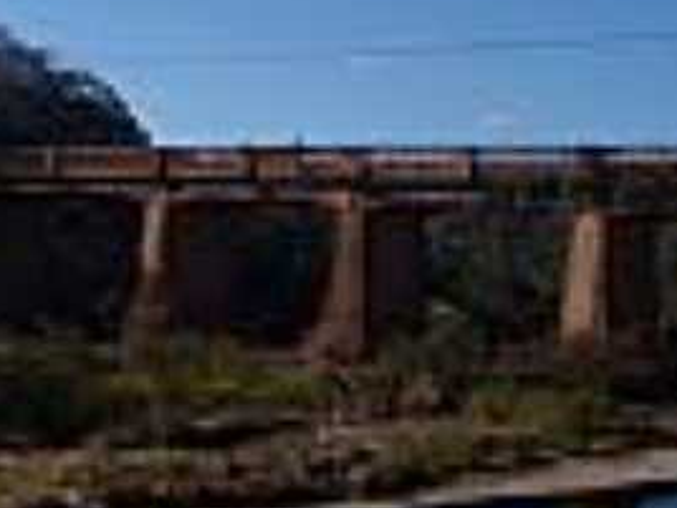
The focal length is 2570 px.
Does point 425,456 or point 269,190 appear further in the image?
point 269,190

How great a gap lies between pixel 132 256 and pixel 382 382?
33056mm

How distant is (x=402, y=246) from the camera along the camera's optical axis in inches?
2775

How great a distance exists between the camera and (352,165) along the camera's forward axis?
7029 centimetres

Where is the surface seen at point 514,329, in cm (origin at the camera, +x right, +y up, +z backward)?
(504, -218, -7378)

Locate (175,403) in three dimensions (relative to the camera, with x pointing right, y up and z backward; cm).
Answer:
(-271, -248, -4281)

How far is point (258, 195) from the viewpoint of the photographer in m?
72.0

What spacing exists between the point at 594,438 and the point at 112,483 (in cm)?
1243

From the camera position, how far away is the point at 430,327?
6347 cm

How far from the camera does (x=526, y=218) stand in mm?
75224

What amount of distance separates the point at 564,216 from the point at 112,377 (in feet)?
91.5

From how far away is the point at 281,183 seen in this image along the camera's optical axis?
7164 centimetres

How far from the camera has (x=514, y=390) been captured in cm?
4609

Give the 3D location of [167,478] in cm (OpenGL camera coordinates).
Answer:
(-217, -286, -3277)

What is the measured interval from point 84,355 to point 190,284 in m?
31.9

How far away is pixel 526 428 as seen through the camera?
136ft

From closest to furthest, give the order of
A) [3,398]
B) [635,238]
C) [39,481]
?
[39,481] < [3,398] < [635,238]

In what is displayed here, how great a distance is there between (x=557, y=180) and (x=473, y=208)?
3.53 m

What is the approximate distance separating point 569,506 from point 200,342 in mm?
18000

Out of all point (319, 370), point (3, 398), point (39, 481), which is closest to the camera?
point (39, 481)

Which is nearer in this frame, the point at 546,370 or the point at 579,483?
the point at 579,483

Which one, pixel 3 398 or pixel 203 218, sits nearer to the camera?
pixel 3 398

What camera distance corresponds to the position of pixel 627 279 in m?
65.3
